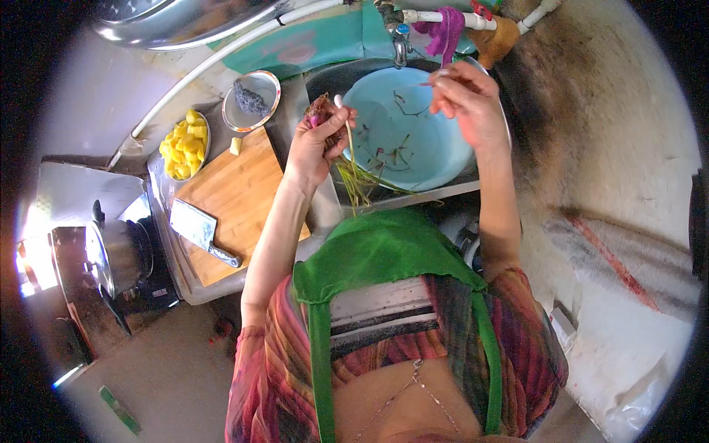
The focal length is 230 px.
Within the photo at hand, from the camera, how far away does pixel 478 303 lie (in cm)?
19.4

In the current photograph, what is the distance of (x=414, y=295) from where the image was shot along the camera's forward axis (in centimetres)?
20.1

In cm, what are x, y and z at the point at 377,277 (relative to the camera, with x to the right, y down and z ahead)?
(1.4, 5.2, 22.1)

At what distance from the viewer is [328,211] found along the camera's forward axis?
48.9 centimetres

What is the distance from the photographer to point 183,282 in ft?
1.765

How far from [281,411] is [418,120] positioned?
689mm

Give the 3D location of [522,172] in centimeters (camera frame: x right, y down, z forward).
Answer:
(49.6, -16.3, 56.6)

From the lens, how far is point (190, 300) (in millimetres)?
567

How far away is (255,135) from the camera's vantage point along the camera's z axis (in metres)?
0.448

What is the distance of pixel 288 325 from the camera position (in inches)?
7.84

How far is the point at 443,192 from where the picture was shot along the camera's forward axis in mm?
440

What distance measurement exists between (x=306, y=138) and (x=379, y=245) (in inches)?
6.53

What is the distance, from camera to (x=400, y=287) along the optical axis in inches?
8.25

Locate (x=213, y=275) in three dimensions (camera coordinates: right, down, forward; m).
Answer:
(-0.420, 0.141, 0.524)
